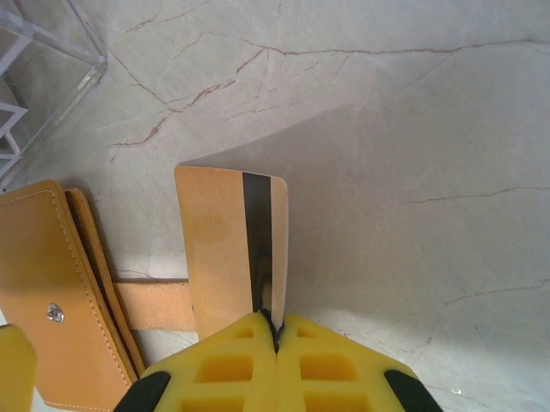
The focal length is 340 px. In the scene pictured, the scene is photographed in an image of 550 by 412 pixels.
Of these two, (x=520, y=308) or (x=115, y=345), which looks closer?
(x=520, y=308)

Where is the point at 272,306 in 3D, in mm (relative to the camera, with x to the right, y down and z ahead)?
(1, 30, 103)

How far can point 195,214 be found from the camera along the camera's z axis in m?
0.111

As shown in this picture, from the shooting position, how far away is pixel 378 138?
0.275 ft

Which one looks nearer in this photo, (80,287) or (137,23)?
(137,23)

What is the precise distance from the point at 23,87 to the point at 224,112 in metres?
0.090

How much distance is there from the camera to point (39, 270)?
0.449ft

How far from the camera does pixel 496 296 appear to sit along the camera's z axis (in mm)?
83

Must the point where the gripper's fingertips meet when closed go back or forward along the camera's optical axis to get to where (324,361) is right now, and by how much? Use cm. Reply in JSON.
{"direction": "back", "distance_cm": 2.2}

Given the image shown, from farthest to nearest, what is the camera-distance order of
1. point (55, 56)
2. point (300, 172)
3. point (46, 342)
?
point (46, 342)
point (55, 56)
point (300, 172)

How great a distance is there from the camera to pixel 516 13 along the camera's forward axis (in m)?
0.067

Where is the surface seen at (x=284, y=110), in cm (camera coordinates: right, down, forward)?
(0.4, -2.6, 9.1)

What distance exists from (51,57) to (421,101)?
0.124 metres

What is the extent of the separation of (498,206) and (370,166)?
30 mm

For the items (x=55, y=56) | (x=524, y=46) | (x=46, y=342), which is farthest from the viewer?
(x=46, y=342)

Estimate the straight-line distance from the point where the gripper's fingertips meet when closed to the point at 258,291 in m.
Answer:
0.019

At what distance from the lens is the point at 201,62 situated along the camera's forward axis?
97 mm

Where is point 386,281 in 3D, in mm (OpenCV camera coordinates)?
(32, 21, 94)

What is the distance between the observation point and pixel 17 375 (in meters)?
0.097

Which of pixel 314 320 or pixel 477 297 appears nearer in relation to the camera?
pixel 477 297

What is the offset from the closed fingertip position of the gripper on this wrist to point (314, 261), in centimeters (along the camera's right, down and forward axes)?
(1.1, -1.9, 0.8)

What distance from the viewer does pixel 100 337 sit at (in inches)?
5.33

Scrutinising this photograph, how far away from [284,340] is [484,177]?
0.059m

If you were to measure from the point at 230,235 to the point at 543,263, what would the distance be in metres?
0.082

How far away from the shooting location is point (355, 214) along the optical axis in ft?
0.301

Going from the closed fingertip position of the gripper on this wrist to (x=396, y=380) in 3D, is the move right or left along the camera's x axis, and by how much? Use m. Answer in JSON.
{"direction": "right", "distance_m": 0.021}
